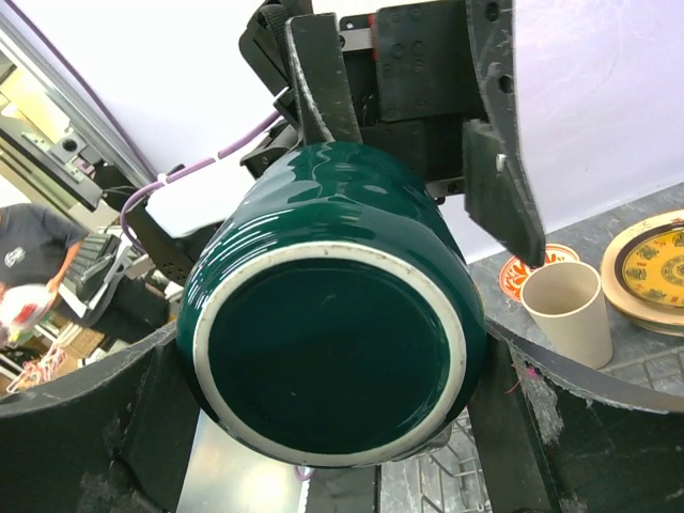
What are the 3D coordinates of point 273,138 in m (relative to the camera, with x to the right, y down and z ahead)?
(-0.055, -0.097, 0.342)

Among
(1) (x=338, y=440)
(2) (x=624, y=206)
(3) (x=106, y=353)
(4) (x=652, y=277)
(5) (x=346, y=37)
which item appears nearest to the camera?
(1) (x=338, y=440)

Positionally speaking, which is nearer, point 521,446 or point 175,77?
point 521,446

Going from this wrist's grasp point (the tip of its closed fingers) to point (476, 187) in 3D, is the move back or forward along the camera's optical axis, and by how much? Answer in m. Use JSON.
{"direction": "forward", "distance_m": 0.053}

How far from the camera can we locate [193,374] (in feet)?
0.354

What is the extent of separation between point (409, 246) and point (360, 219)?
0.013m

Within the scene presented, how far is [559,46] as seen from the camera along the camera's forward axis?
62.2 centimetres

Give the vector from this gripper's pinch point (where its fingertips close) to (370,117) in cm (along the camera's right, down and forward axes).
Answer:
(1.7, -9.3, 6.5)

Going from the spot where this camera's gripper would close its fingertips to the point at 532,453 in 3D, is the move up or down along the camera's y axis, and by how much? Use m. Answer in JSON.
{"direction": "down", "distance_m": 0.021}

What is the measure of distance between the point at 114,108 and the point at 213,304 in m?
0.823

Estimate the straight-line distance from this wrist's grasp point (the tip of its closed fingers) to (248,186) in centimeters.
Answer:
25.4

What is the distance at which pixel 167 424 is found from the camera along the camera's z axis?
0.342 feet

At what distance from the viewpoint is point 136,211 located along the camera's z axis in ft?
1.494

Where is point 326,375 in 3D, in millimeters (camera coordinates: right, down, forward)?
(-4, 30, 108)

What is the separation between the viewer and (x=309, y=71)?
0.176 m

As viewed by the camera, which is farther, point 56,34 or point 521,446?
point 56,34

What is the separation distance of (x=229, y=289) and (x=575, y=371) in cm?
7.7

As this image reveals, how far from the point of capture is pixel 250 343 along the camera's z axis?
104 millimetres

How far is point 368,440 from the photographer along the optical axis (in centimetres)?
11.5

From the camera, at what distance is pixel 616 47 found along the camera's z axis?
615 millimetres

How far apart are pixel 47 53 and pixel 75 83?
0.057 meters

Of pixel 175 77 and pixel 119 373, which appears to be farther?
pixel 175 77

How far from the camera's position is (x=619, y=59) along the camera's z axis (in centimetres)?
62.3

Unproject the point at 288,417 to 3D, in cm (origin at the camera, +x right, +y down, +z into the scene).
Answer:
(-1.4, 4.3, 11.3)

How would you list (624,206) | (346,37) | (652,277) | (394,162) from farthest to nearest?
(624,206)
(652,277)
(346,37)
(394,162)

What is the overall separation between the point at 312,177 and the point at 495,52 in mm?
117

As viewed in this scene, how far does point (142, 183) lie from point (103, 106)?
15.2 centimetres
